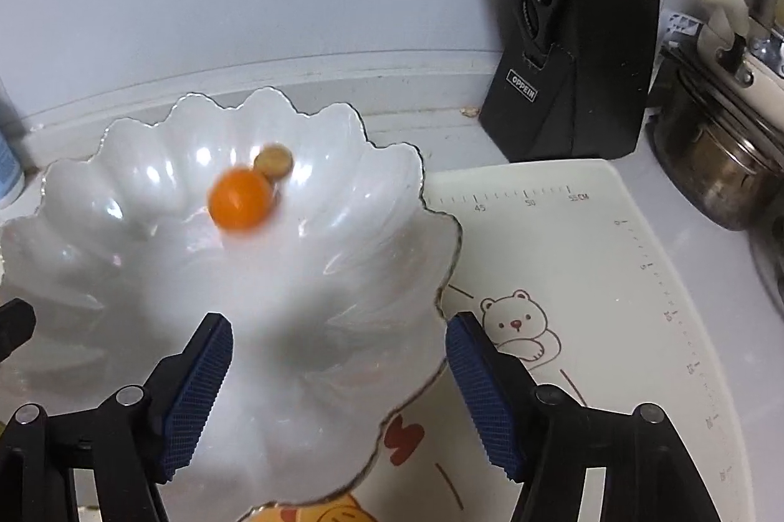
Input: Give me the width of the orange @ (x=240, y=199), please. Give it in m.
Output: 0.047
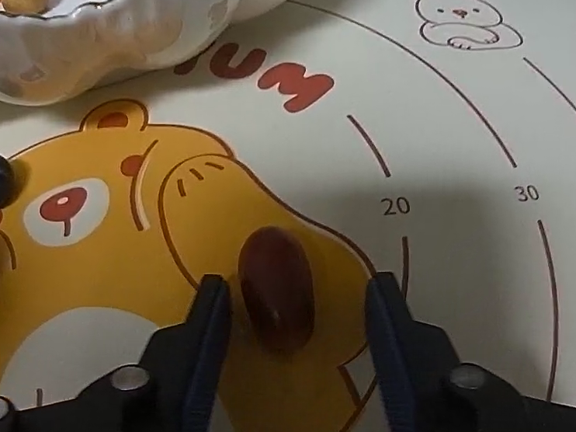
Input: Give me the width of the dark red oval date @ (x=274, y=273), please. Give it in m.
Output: 0.019
